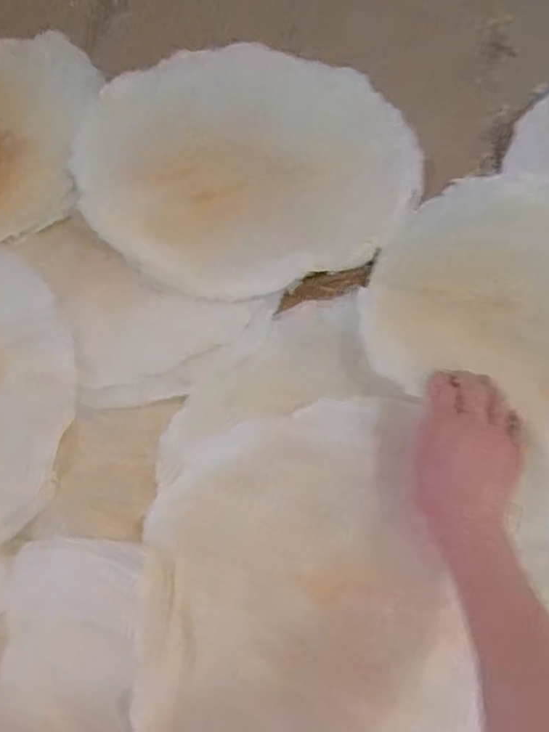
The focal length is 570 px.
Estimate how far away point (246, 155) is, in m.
0.56
